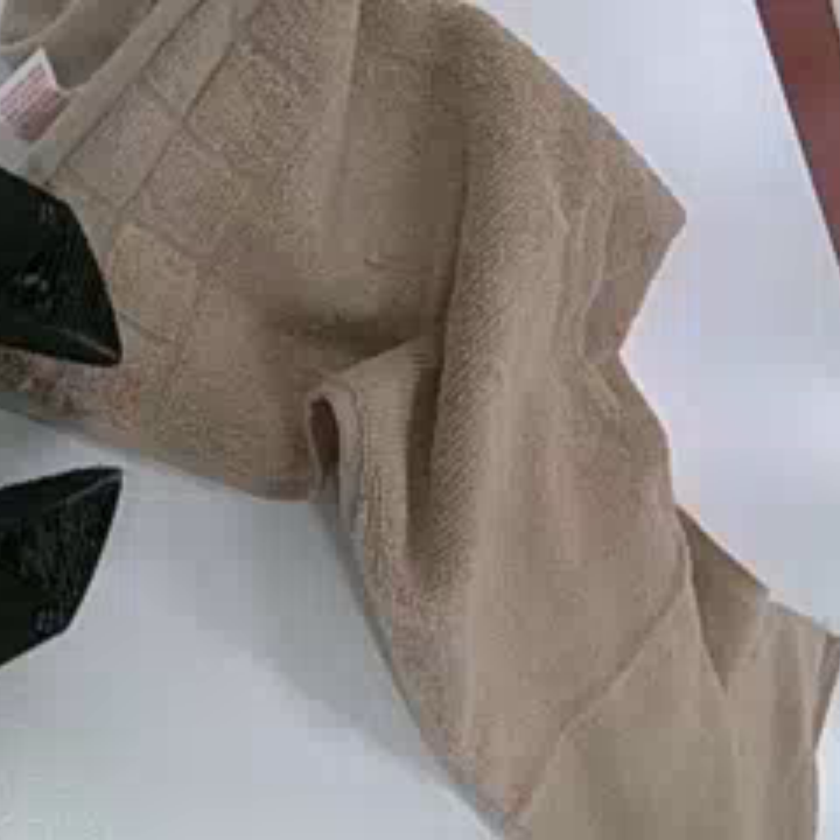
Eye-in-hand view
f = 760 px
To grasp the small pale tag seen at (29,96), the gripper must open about 0.02m.
